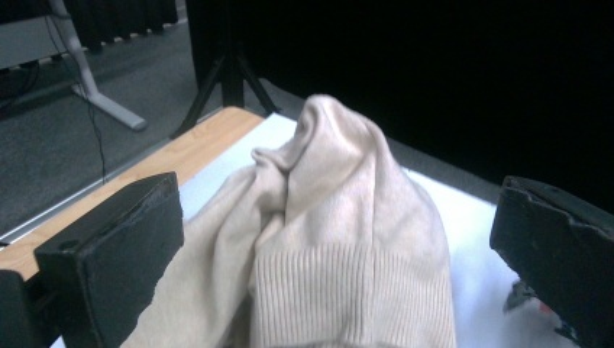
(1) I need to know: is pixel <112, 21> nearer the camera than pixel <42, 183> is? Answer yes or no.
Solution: no
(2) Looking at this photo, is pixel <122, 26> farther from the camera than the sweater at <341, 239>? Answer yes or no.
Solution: yes
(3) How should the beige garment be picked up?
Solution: Pinch a raised fold of the fabric gently and lift slowly so it doesn't snag or stretch.
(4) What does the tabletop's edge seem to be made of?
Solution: light wood or wood laminate
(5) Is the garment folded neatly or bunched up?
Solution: bunched up
